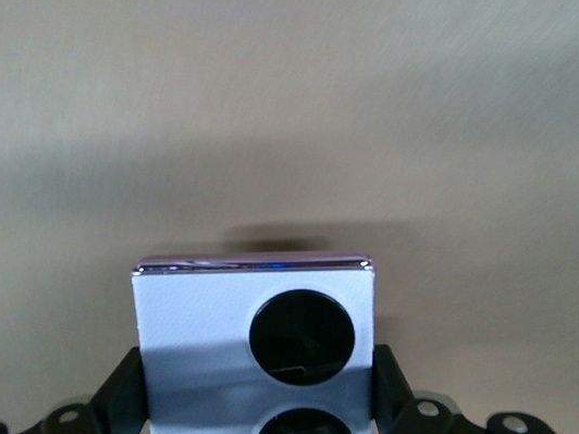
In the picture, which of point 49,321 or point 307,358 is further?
point 49,321

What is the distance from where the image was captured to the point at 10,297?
188 mm

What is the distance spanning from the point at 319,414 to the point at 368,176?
0.087 meters

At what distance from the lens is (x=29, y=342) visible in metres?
0.193

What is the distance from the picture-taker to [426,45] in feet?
0.497

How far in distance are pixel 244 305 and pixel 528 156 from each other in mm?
120

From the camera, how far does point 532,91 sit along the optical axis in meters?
0.153

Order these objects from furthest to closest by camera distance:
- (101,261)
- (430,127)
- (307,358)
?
(101,261) → (430,127) → (307,358)

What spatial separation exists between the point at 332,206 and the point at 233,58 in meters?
0.069

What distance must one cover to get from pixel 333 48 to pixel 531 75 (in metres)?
0.073

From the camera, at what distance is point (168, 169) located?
169 millimetres

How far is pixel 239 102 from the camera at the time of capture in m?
0.161

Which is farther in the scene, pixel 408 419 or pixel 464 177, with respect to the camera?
pixel 464 177

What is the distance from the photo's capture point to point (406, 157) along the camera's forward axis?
16.2 cm

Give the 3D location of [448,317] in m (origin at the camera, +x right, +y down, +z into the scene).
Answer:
(0.067, 0.042, 0.178)

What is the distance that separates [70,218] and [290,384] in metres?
0.114

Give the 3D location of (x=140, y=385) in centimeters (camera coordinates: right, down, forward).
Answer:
(-4.9, 5.6, 14.0)

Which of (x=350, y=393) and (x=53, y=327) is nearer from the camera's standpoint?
(x=350, y=393)

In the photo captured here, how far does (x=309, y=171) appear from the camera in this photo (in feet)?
0.544

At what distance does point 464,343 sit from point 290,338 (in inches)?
3.57

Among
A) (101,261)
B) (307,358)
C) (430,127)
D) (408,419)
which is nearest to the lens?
(408,419)

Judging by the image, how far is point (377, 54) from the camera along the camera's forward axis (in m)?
0.153

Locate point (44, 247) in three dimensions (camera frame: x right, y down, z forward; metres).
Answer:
(-0.106, 0.013, 0.180)
